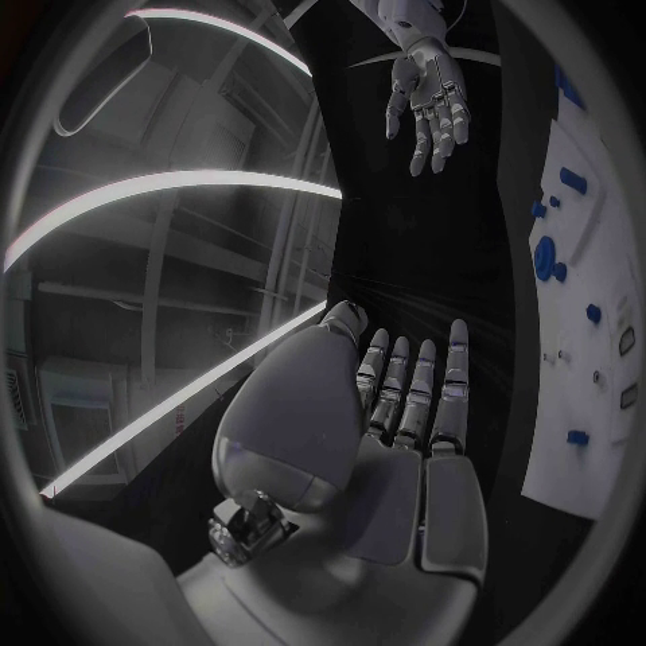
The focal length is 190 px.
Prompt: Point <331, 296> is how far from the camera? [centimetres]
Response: Estimated at 156.5 centimetres.

